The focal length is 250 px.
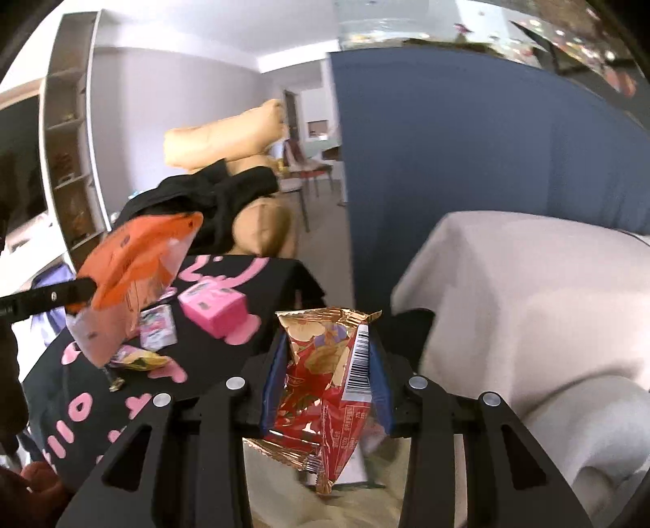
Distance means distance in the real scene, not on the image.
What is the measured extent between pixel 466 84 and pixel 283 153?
3677 millimetres

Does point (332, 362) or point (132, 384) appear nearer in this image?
point (332, 362)

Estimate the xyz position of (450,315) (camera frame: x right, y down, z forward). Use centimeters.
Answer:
(13.5, 4.5, 24.5)

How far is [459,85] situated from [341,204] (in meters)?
2.863

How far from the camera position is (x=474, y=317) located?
7.21 inches

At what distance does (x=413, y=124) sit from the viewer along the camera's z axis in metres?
0.306

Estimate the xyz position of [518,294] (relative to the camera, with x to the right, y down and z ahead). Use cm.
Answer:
(14.0, 1.5, 14.3)

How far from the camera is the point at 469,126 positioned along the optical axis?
28.0 centimetres

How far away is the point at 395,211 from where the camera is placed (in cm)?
38.3

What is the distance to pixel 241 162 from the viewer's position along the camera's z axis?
100.9cm

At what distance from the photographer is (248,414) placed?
6.6cm

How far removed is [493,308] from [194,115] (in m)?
3.423

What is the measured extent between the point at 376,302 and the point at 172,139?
4.000 ft

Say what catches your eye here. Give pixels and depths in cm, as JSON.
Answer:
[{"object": "pale trash bag", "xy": [365, 487], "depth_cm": 16.4}, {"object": "grey sofa", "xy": [528, 305], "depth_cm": 13.5}]

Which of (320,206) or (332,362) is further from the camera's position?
(320,206)

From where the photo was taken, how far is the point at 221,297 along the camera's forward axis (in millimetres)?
373

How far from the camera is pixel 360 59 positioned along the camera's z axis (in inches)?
10.56

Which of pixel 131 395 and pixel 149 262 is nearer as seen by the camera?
pixel 149 262
